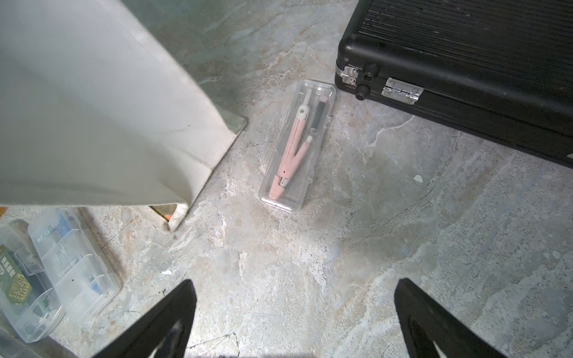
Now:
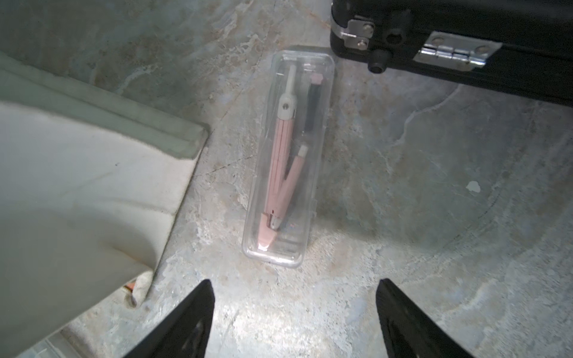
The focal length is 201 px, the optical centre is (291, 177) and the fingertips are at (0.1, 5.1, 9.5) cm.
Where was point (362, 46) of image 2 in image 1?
[352, 82]
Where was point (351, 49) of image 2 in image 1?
[346, 84]
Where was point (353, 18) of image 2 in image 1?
[347, 65]
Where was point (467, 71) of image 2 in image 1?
[411, 105]
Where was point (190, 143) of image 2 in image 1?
[234, 126]
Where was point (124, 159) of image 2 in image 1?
[194, 124]
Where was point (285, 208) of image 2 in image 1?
[292, 174]
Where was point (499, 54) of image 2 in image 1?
[424, 94]
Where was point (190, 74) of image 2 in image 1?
[241, 86]
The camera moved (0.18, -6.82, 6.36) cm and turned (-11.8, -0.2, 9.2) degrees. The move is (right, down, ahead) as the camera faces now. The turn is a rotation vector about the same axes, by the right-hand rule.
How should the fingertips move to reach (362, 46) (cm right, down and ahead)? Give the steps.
In image 1: (352, 82)
Lens distortion: small, but non-square pixels can throw off triangulation
Estimated depth ≈ 12.7 cm
Right of the camera ≈ 4.5 cm
Down from the camera ≈ -7.7 cm
Offset = (right, down, depth) − fingertips = (4.5, -7.7, 12.7) − (0.1, 5.1, 9.5) = (4.4, -12.8, 3.2) cm
If I closed now, would that point be between the fingertips? no
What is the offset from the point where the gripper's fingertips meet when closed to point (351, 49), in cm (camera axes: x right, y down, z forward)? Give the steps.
In image 1: (346, 84)
Lens distortion: small, but non-square pixels can throw off triangulation
Estimated depth ≈ 13.5 cm
Right of the camera ≈ 4.0 cm
Down from the camera ≈ -8.0 cm
Offset = (right, down, depth) − fingertips = (4.0, -8.0, 13.5) − (0.1, 5.1, 9.5) = (3.9, -13.1, 4.0) cm
If I closed now, would that point be between the fingertips? no
